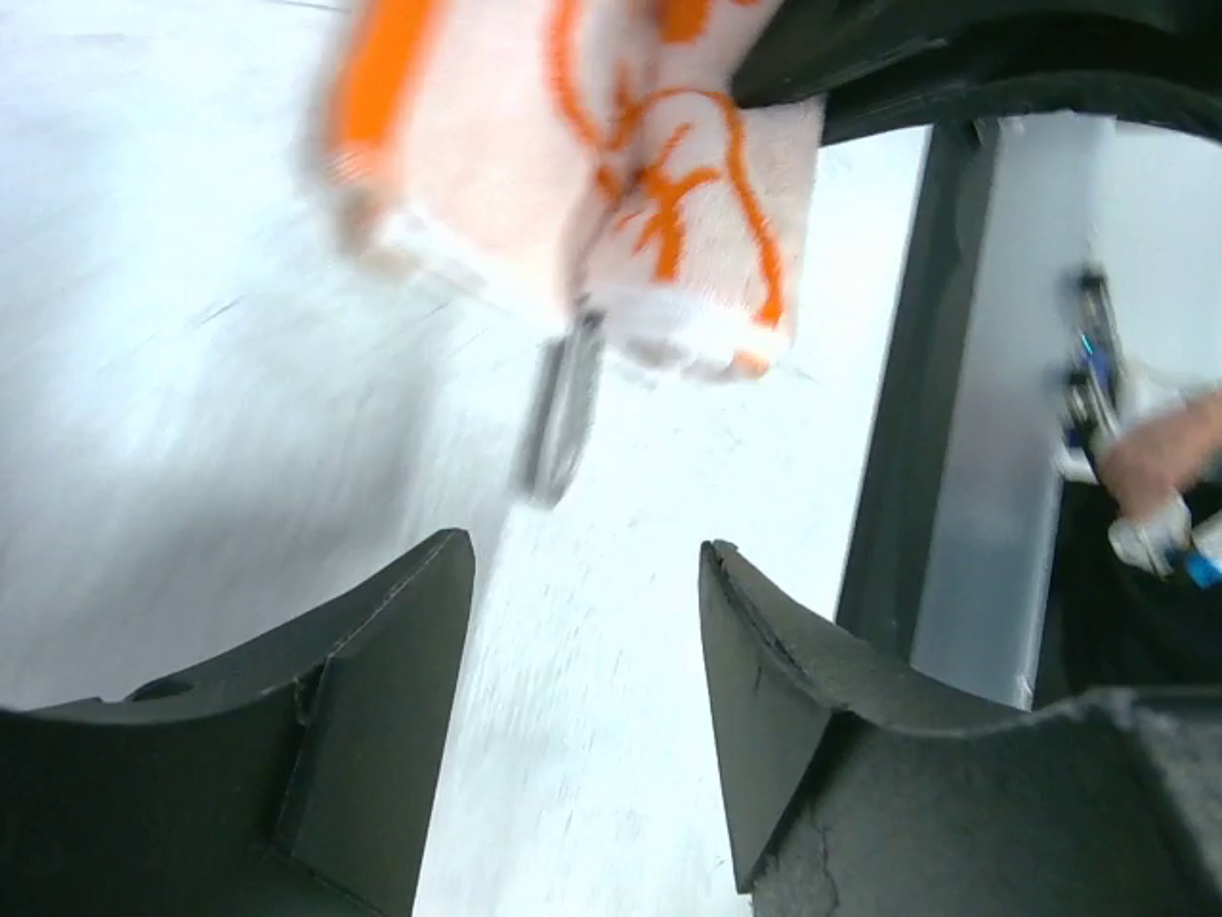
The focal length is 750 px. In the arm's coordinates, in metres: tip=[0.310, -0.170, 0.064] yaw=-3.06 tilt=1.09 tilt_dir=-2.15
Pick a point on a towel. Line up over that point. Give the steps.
Towel: at (558, 157)
Going straight down, the gripper lands at: (422, 520)
Gap right in the picture ≈ 0.038 m
Gap up in the picture ≈ 0.092 m
Picture right, in the arm's axes = (cos(yaw), sin(yaw)) = (cos(-3.06), sin(-3.06)) = (-0.997, -0.082)
Picture up, in the arm's axes = (-sin(yaw), cos(yaw)) = (0.082, -0.997)
Move = gap right × picture right + gap up × picture up = 0.038 × (-0.997, -0.082) + 0.092 × (0.082, -0.997) = (-0.030, -0.095) m
Target = tip + move = (0.310, -0.170) + (-0.030, -0.095) = (0.280, -0.265) m
Distance to move = √((-0.030)² + (-0.095)²) = 0.100 m
Lined up before moving (within 0.02 m)? 0.100 ≥ 0.02, so no
